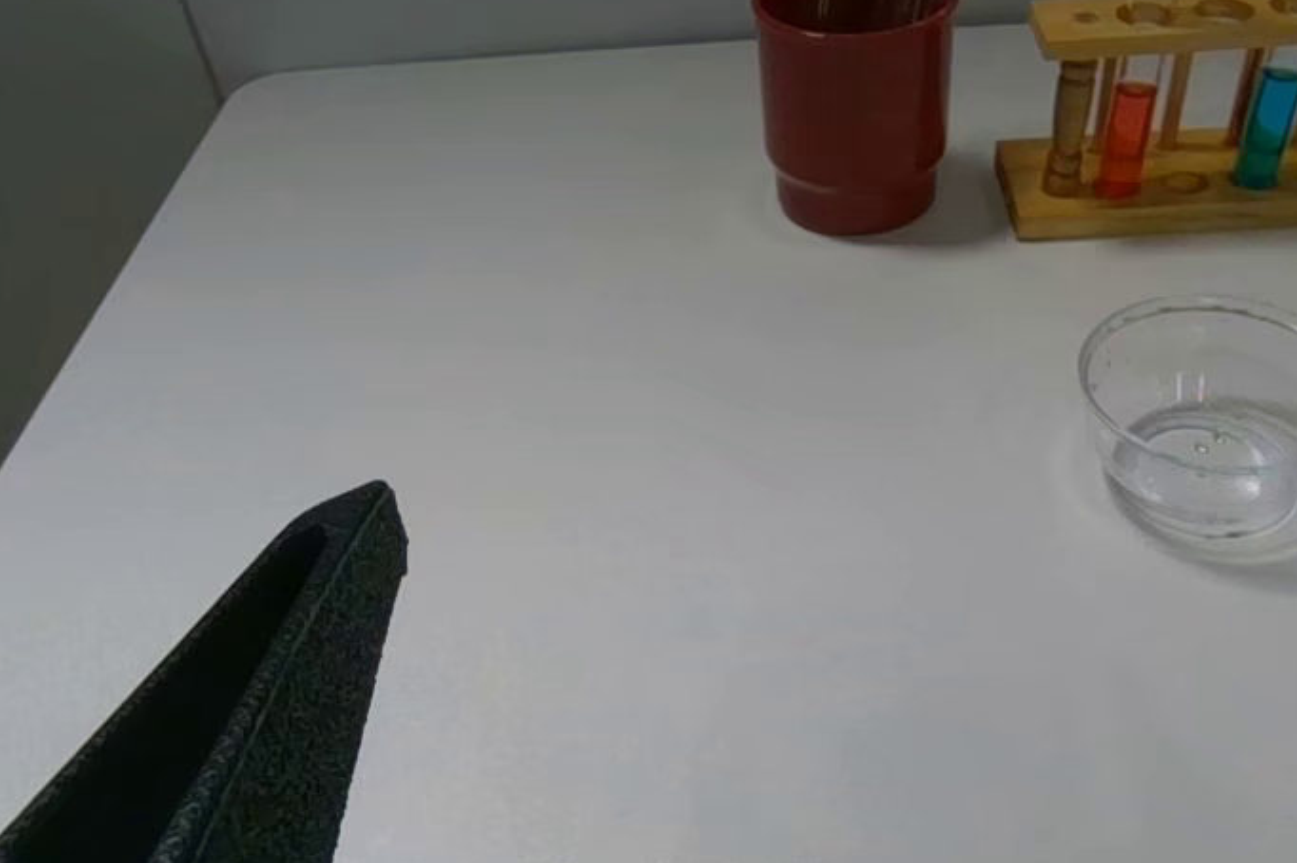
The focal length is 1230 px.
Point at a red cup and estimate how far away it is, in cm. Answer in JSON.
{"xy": [837, 154], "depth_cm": 49.9}
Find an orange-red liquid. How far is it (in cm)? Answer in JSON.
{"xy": [1134, 94], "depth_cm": 49.5}
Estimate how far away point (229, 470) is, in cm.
44.3
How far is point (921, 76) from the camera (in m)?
0.478
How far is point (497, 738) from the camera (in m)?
0.352
